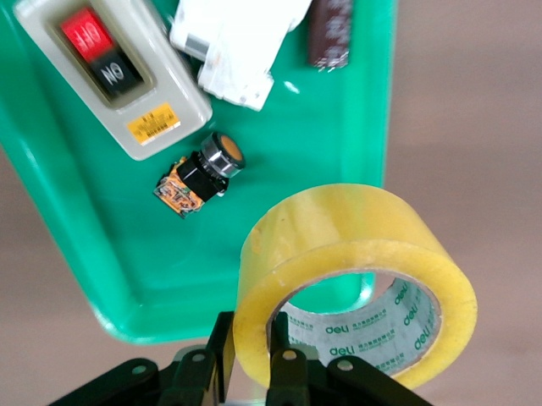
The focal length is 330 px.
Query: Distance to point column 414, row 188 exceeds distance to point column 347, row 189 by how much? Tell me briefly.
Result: Close to 141 millimeters.
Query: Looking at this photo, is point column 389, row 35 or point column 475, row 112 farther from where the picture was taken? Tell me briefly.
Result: It would be point column 475, row 112.
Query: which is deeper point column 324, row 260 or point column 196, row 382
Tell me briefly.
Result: My answer is point column 324, row 260.
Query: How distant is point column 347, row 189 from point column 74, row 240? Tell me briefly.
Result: Just about 225 millimeters.
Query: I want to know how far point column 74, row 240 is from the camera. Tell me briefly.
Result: 262 millimeters or so.
